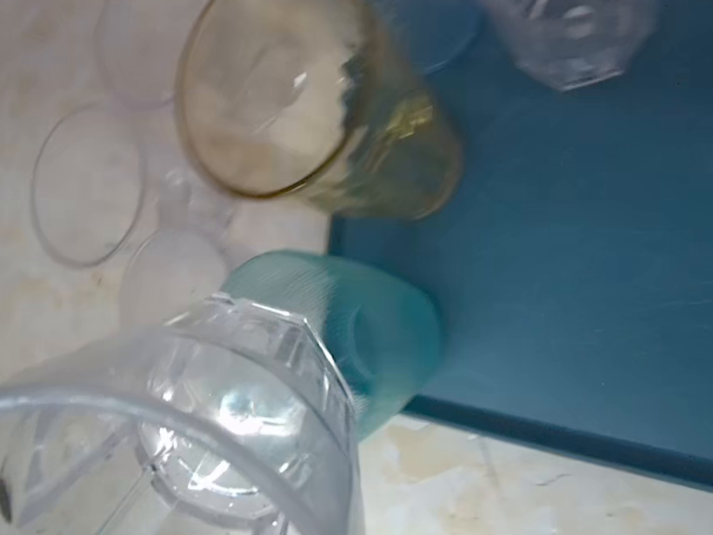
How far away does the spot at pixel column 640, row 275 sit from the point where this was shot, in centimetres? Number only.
28.0
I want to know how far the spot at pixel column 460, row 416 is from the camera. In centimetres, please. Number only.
31.0
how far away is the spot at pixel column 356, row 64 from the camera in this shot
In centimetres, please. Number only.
19.5
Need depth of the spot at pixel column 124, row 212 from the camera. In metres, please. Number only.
0.418
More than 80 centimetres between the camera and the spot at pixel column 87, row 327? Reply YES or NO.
NO
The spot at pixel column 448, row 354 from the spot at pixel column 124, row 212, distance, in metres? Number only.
0.251
